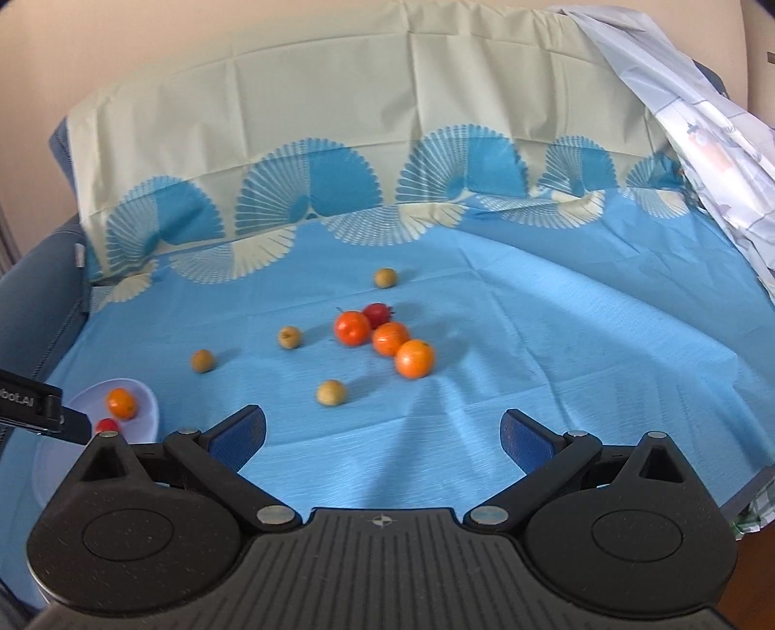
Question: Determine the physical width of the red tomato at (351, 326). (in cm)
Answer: That'd be about 3.9 centimeters.

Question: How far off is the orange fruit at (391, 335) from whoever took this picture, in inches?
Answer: The depth is 14.0 inches.

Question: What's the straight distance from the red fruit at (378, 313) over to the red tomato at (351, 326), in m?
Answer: It comes to 0.037 meters.

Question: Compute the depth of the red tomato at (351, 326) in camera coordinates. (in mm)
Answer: Maybe 376 millimeters.

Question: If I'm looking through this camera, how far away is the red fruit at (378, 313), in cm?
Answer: About 39.6 centimeters from the camera.

